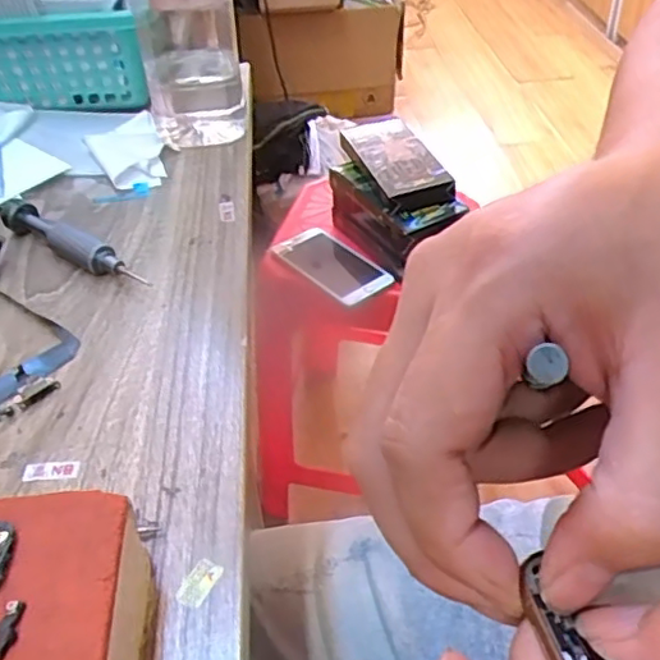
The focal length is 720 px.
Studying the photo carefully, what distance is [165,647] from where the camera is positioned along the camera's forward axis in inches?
8.68

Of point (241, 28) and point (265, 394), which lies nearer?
point (265, 394)

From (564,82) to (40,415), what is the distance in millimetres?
2352

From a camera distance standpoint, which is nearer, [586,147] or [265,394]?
[265,394]

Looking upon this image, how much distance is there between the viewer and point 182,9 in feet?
4.96

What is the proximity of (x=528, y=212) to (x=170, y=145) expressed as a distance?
13.88 inches

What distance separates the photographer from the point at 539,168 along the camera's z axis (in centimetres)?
201.6

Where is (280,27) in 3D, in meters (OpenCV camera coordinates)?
(-0.126, -0.778, 1.857)

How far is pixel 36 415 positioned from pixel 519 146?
1.90m

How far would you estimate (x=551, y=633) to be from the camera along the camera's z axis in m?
0.17

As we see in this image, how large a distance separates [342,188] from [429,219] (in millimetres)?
149

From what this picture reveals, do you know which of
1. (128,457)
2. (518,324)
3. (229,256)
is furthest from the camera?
(229,256)

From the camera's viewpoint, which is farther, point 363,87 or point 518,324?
point 363,87

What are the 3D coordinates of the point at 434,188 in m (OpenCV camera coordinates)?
(0.119, -0.161, 0.818)

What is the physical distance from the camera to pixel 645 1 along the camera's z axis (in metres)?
2.07

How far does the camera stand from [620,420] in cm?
16.9

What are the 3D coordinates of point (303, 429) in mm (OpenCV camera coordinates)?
(-46, 175, 1273)

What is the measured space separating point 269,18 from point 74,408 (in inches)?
68.11

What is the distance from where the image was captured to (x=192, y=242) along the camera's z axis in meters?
0.39

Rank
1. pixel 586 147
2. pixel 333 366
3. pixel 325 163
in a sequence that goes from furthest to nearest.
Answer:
1. pixel 586 147
2. pixel 325 163
3. pixel 333 366

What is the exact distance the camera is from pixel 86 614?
187 mm

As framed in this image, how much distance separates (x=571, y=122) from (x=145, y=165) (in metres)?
2.04

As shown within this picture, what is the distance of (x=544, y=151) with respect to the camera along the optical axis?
6.623 feet
